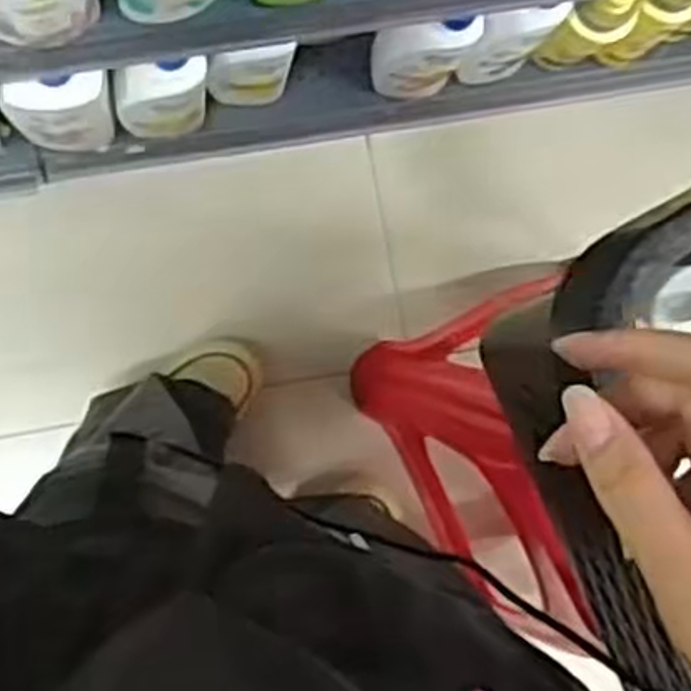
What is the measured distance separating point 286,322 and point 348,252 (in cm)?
12.3

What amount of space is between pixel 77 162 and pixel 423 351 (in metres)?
0.445

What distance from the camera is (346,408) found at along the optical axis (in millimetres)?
1442

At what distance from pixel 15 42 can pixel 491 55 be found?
509 millimetres

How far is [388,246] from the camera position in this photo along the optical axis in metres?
1.431

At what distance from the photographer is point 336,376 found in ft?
4.777

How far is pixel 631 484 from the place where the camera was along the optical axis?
354 mm

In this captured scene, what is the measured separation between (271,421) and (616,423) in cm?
111.8

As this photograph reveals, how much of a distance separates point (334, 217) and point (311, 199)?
0.039 m

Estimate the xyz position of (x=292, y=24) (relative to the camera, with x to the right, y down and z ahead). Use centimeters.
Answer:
(-4.9, -29.6, 100.4)

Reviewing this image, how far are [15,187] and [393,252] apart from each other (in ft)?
1.566

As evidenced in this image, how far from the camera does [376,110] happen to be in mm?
1264

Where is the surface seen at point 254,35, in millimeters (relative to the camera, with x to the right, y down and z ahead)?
(-84, -286, 1007)

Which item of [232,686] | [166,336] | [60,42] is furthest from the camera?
[166,336]

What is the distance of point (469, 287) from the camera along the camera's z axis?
144.7cm

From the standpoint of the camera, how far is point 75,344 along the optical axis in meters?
1.431

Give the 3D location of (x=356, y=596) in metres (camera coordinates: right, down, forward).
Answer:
(0.004, 0.103, 0.471)

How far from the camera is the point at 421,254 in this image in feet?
4.686

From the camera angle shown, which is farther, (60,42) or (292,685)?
(60,42)

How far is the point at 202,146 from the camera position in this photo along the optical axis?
1263 mm

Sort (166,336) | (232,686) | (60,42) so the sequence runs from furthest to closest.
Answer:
(166,336) > (60,42) > (232,686)
